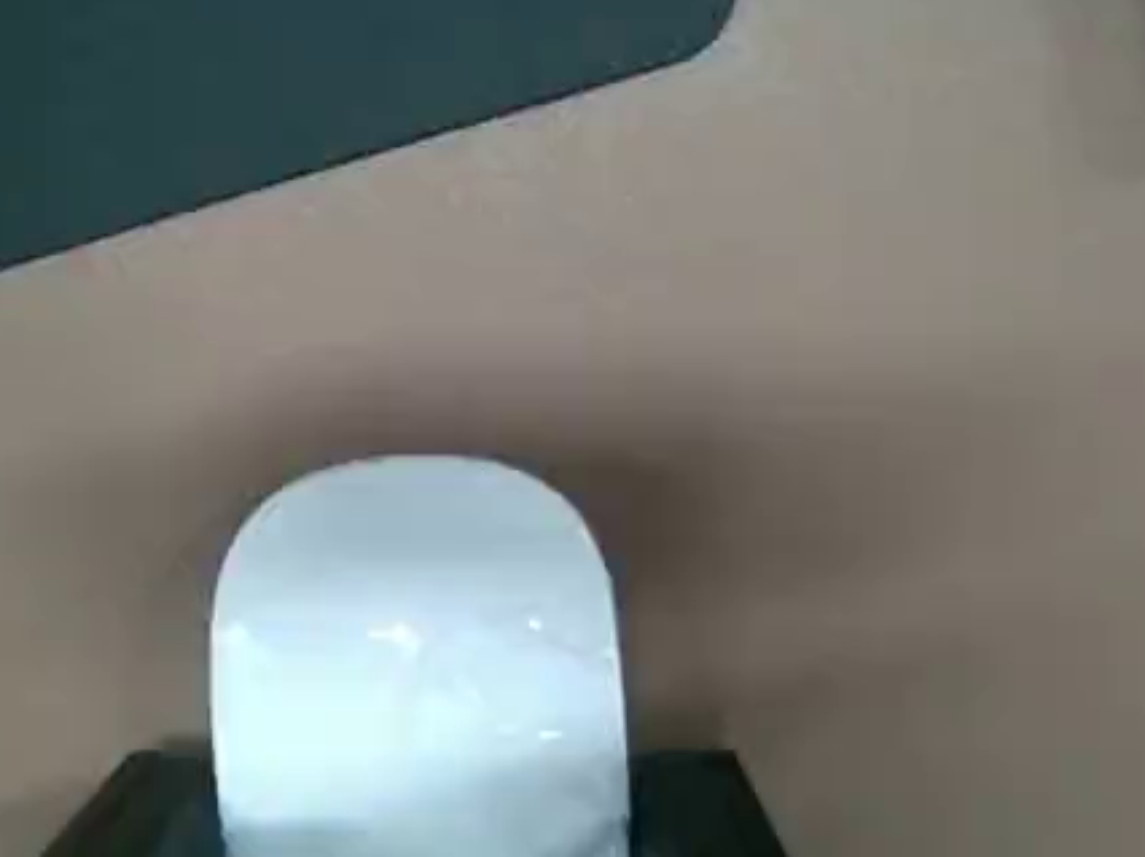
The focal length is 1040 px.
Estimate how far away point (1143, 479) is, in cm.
15.3
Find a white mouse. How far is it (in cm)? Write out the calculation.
Position in the image: (423, 742)
Endpoints: (218, 779), (623, 772)
Size in the image = sqrt((623 - 218)^2 + (779 - 772)^2) = 405 px
Physical size ≈ 5.3 cm
Distance from the camera = focal length * physical size / size in the image = 1040 * 5.3 / 405 = 13.6 cm
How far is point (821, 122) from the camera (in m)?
0.15
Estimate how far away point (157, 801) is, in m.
0.13
